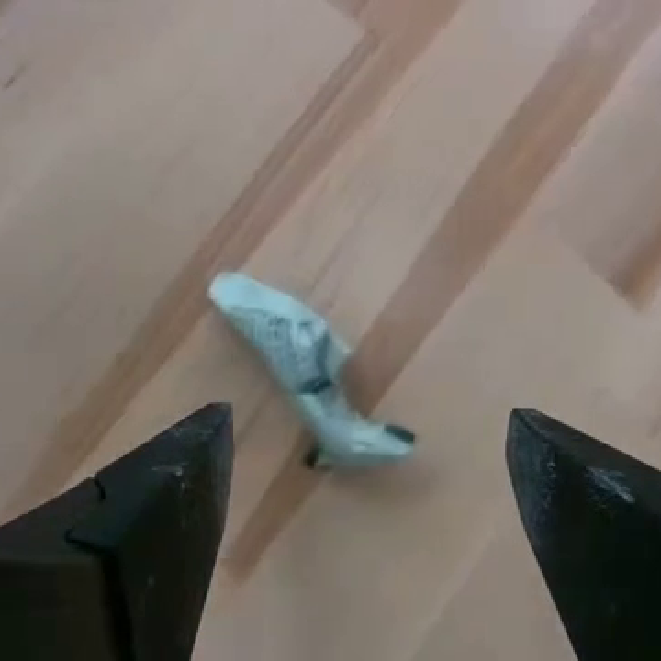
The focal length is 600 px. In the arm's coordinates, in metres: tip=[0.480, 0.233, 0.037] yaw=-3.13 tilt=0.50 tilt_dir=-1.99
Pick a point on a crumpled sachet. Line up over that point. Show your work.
Crumpled sachet: pixel (298, 368)
Spot straight below the gripper: (348, 431)
Offset right in the image ~ -0.011 m
Offset up in the image ~ 0.014 m
Image right, in the arm's axes = (cos(yaw), sin(yaw)) = (cos(-3.13), sin(-3.13)) = (-1.000, -0.012)
Image up, in the arm's axes = (-sin(yaw), cos(yaw)) = (0.012, -1.000)
Move = offset right * image right + offset up * image up = -0.011 * (-1.000, -0.012) + 0.014 * (0.012, -1.000) = (0.011, -0.014) m
New position = tip + move = (0.480, 0.233) + (0.011, -0.014) = (0.491, 0.219) m
Length of the move = sqrt(0.011**2 + (-0.014)**2) = 0.018 m
Lined up already (within 0.02 m)? 0.018 < 0.02, so yes
